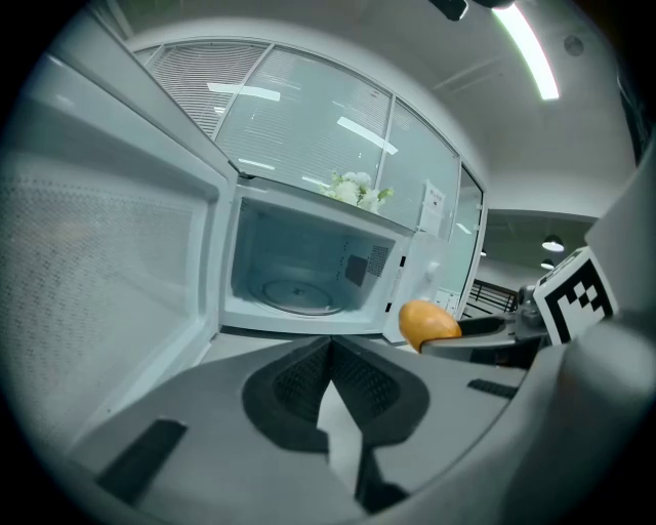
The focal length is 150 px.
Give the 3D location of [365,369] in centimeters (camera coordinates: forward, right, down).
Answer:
(7.1, 1.9, 5.7)

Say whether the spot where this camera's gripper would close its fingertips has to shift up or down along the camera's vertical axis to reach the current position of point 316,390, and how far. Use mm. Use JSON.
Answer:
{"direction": "down", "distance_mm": 28}

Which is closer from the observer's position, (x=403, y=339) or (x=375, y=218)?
(x=375, y=218)

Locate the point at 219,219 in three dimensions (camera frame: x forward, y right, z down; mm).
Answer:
(156, -128, -49)

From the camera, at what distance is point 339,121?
2.699 feet

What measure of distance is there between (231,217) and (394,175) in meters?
1.219

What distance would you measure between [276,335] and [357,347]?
0.729ft

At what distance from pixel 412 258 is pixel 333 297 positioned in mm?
212

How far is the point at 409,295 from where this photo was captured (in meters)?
0.286

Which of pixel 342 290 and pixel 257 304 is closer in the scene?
pixel 257 304

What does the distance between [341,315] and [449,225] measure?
1753mm

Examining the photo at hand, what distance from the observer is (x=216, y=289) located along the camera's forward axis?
0.604ft

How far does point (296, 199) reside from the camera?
214 mm

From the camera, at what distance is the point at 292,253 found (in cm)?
49.2

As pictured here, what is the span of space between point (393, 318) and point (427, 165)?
153.0cm

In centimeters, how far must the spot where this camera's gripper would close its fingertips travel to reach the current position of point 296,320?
16.2

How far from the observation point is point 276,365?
63 mm

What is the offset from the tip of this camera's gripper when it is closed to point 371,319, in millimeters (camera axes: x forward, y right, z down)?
(198, 81, 68)

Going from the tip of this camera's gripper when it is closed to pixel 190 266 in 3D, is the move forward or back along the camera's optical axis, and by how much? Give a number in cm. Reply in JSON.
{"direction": "forward", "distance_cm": 2.1}

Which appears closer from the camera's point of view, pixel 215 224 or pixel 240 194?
pixel 215 224

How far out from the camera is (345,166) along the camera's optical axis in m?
0.905

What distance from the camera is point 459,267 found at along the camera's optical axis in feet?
5.993

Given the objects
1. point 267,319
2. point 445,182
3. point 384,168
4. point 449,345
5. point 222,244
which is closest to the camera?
point 449,345

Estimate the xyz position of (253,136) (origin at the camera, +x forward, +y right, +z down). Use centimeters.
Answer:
(68.9, -43.0, -71.5)

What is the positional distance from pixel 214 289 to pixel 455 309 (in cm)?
60.7

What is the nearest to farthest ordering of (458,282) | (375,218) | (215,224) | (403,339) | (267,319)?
(215,224) < (267,319) < (375,218) < (403,339) < (458,282)

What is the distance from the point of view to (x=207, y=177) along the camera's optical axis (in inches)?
4.35
